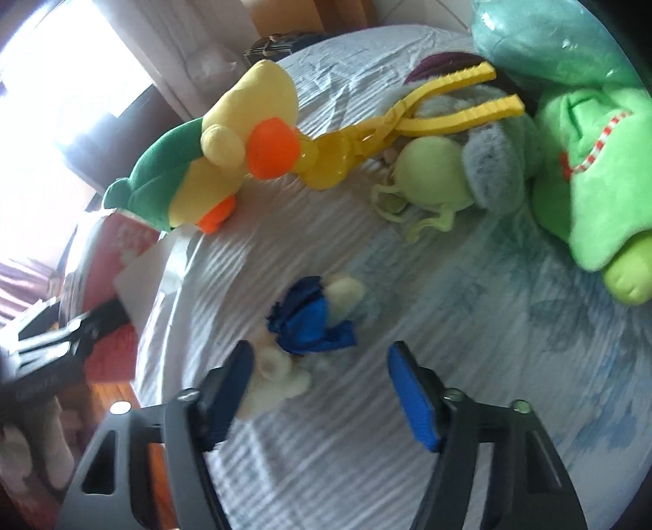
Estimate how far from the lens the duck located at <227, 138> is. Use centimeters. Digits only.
13.9

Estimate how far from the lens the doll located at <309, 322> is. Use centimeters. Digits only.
14.1

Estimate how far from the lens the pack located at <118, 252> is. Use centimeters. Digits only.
12.1

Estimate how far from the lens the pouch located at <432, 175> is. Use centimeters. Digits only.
14.2

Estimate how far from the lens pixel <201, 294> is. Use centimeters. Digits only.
21.3

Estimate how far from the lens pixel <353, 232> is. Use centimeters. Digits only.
19.0

